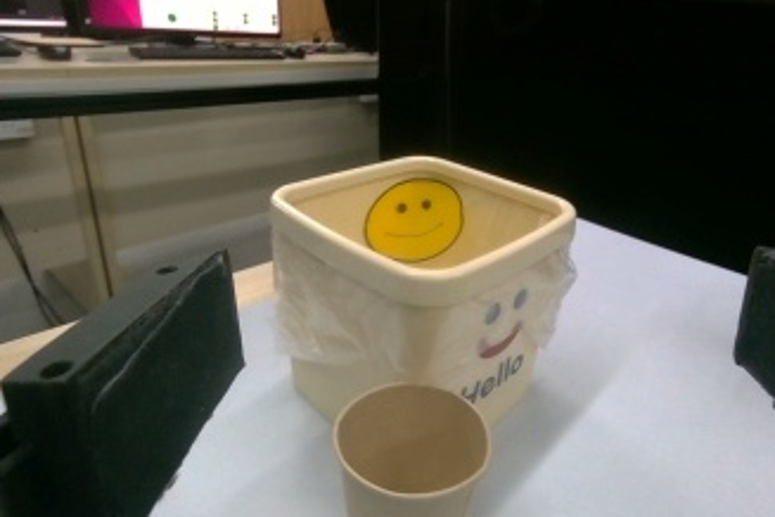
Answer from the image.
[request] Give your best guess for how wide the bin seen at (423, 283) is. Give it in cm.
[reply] Approximately 18.4 centimetres.
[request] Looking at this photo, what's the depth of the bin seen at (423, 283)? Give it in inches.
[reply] It's roughly 9.7 inches from the lens.
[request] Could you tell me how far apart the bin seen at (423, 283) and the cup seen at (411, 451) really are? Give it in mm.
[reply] Around 102 millimetres, point to point.
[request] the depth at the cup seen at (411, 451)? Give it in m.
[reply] Close to 0.281 metres.
